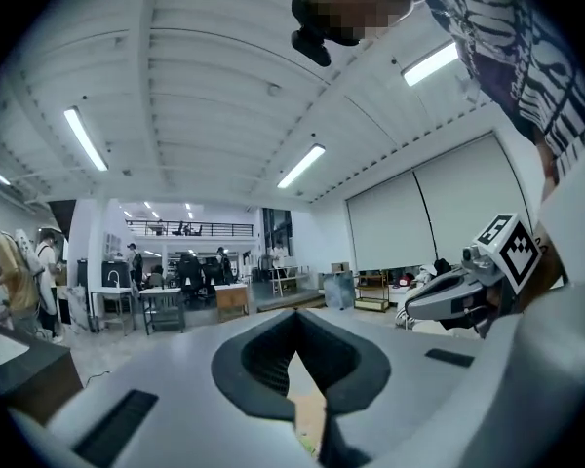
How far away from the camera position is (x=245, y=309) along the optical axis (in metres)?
2.703

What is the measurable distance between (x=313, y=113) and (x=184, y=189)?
2.918m

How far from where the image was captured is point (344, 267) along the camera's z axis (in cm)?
344.3

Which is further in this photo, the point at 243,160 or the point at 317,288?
the point at 317,288

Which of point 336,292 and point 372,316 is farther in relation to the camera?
point 336,292

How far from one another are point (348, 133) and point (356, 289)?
3094 mm

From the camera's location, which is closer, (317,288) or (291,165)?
(291,165)

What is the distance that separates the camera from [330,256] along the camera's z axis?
391.0cm

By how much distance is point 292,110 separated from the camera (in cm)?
154.4

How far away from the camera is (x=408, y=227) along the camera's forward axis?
248.5 centimetres

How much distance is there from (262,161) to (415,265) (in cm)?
351.0

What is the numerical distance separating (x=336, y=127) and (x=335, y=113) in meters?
0.248

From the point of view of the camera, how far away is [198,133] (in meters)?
1.615

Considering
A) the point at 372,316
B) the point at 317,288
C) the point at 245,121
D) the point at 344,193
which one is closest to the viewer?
the point at 245,121

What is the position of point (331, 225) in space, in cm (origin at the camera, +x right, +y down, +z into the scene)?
(106.3, -22.7, 388.8)

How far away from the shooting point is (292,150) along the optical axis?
226.8 centimetres

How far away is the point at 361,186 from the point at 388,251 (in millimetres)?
1575

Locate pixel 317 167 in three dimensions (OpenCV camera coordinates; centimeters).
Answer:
(49.4, -134.4, 279.7)

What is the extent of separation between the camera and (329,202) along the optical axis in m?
3.959

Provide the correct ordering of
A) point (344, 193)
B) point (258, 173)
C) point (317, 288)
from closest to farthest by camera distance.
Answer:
1. point (258, 173)
2. point (344, 193)
3. point (317, 288)

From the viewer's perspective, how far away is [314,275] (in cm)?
434.2

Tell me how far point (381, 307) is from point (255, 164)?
3.516 m

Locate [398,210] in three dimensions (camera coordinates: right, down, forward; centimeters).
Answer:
(218.3, -50.9, 264.5)
